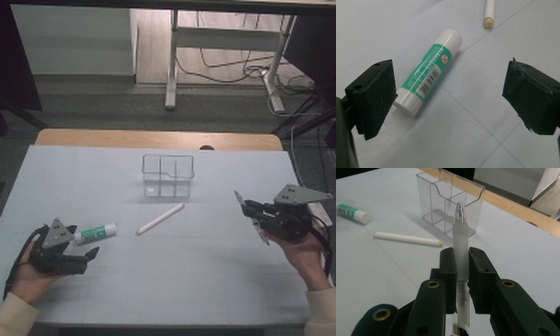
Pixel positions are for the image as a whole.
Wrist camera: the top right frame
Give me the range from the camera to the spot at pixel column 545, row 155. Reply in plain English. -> It's about 12.5 cm away.
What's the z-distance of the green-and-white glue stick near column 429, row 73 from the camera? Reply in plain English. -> Approximately 13.6 cm.
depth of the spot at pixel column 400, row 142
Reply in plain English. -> That's 12.8 cm.
